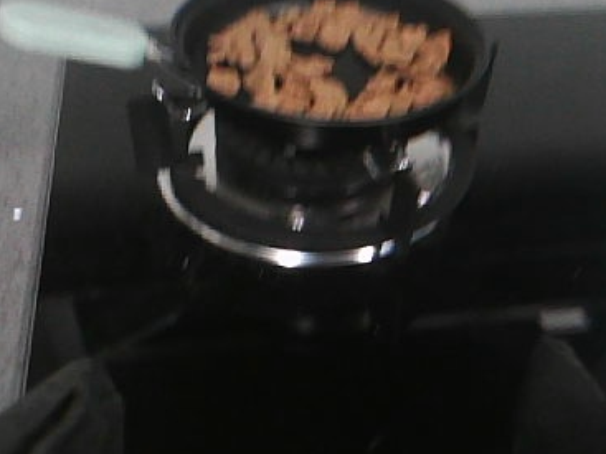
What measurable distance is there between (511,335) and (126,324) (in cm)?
18.3

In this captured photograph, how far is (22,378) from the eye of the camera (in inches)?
14.43

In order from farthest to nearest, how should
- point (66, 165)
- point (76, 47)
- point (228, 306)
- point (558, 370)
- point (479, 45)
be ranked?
point (66, 165) → point (479, 45) → point (228, 306) → point (76, 47) → point (558, 370)

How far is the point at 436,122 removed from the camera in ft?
1.267

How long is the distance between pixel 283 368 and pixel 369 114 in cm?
12.9

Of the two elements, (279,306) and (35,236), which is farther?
(35,236)

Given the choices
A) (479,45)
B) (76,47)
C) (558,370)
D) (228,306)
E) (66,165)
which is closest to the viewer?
(558,370)

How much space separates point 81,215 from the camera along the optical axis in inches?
17.40

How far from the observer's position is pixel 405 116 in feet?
1.203

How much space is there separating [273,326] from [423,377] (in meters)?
0.075

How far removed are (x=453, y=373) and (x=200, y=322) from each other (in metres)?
0.121

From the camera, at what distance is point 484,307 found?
39.6 centimetres

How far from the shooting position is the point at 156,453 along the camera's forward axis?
33.6cm

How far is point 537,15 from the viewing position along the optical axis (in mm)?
618

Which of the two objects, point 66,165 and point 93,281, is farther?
point 66,165

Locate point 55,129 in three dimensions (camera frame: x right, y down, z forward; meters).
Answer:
(-0.151, -0.059, 0.503)

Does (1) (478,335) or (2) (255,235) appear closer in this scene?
(1) (478,335)

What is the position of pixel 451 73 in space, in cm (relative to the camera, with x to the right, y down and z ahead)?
(7.8, -8.1, 42.5)

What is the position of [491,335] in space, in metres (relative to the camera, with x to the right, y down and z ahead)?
(0.090, 0.052, 0.383)

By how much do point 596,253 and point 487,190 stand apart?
7.1 centimetres

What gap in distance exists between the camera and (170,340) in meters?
0.379

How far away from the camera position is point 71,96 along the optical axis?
52.5cm
